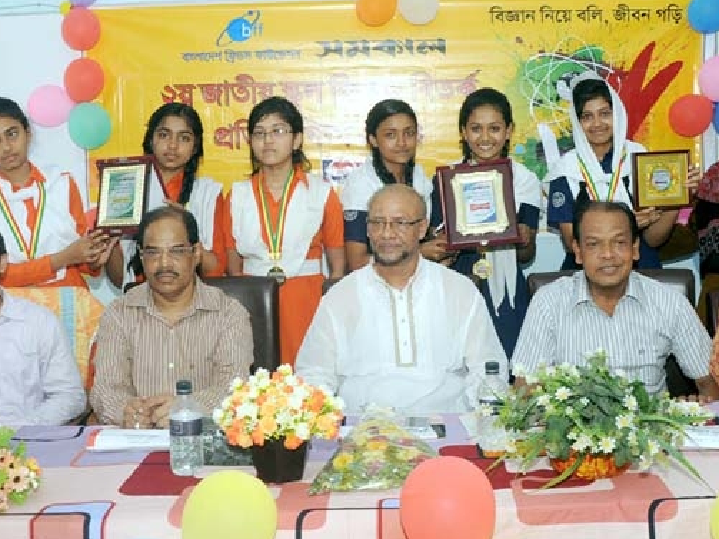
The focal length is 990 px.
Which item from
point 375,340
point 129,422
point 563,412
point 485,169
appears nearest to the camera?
point 563,412

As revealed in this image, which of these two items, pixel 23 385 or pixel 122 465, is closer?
pixel 122 465

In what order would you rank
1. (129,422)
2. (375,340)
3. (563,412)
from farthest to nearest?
(375,340) → (129,422) → (563,412)

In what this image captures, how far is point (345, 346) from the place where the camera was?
3444 mm

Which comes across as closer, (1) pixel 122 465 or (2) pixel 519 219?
(1) pixel 122 465

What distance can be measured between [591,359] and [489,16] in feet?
10.9

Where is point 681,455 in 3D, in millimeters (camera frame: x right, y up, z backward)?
(711, -411, -2228)

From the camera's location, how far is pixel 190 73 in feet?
17.4

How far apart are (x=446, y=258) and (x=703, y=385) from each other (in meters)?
1.36

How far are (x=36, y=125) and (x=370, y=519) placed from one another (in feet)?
12.8

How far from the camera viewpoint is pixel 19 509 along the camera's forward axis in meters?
2.17

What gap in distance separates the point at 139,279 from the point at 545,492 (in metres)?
2.88

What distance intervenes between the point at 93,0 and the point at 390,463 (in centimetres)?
376

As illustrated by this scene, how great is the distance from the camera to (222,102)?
5.33 m

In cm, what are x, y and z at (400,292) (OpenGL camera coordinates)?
(14, -8, -348)

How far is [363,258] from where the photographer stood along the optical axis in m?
4.42

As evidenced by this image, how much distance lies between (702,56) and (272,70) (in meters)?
2.30

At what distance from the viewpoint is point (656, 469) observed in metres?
2.34

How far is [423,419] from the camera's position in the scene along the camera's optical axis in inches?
111

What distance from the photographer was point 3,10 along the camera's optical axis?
5313mm

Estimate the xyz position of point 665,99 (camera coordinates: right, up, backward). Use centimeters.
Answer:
(164, 91, -538)

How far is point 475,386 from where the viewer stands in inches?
129

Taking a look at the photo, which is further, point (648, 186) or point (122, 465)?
point (648, 186)
